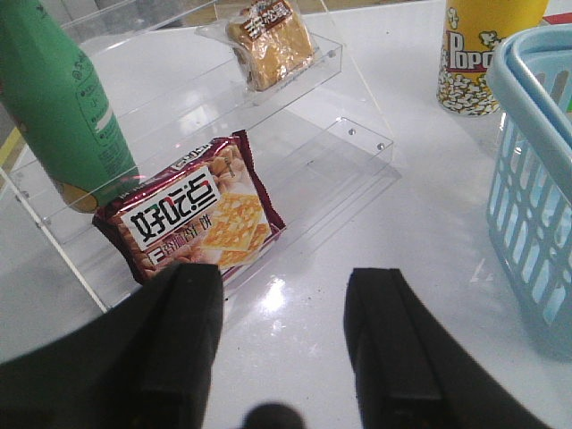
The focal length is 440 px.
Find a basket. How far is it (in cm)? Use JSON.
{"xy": [535, 179], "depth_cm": 32.1}
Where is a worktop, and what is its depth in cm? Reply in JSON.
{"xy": [420, 205], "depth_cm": 47.7}
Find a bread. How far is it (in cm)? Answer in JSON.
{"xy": [270, 39], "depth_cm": 43.5}
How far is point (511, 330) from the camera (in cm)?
37.2
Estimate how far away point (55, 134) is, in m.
0.313
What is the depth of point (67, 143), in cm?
31.9
